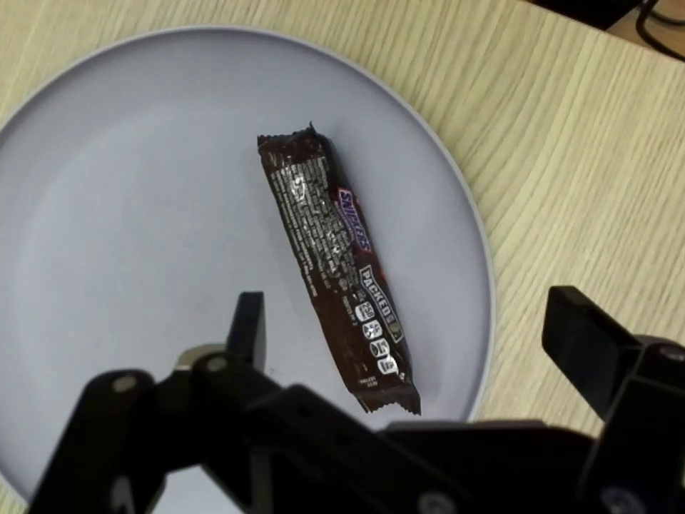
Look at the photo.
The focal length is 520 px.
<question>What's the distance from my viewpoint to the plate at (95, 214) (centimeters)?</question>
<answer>25.5 cm</answer>
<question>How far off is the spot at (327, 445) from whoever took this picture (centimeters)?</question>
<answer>8.5 cm</answer>
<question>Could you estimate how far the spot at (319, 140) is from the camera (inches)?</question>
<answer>9.5 in</answer>
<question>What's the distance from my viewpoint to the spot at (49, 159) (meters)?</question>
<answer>0.253 m</answer>
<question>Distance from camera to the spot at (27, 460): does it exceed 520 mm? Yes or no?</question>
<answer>No</answer>
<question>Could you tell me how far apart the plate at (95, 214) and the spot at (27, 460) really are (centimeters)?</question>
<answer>12.6 cm</answer>
